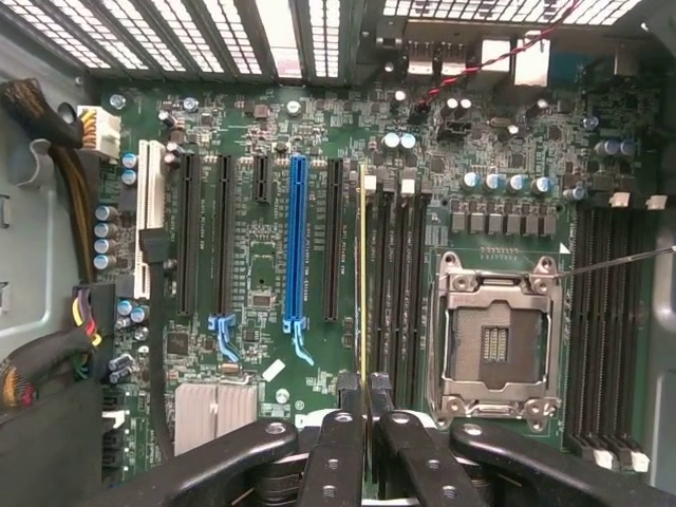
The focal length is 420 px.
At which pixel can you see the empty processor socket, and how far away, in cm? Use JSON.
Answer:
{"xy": [494, 326], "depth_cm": 23.7}

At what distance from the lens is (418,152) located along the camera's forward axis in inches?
9.34

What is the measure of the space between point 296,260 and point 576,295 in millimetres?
162

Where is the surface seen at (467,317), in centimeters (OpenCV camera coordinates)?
(7.4, 3.3, 23.6)

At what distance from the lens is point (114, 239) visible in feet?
0.78

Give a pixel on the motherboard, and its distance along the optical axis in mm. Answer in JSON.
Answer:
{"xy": [254, 265], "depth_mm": 239}

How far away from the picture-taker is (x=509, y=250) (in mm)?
239

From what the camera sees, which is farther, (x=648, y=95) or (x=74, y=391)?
(x=648, y=95)

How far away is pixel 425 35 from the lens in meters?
0.21

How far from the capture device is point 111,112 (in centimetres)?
23.6

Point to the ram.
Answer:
[361,265]

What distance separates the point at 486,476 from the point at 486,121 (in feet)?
0.65

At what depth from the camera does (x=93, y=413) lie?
0.685ft

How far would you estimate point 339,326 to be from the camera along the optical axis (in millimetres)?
239

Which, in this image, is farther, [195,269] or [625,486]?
[195,269]

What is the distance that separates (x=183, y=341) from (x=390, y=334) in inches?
4.68

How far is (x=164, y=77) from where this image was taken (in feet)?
0.76

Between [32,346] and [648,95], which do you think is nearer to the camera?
[32,346]

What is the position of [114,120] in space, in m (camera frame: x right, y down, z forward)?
(-0.123, -0.077, 0.229)

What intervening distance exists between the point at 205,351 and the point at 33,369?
0.09m
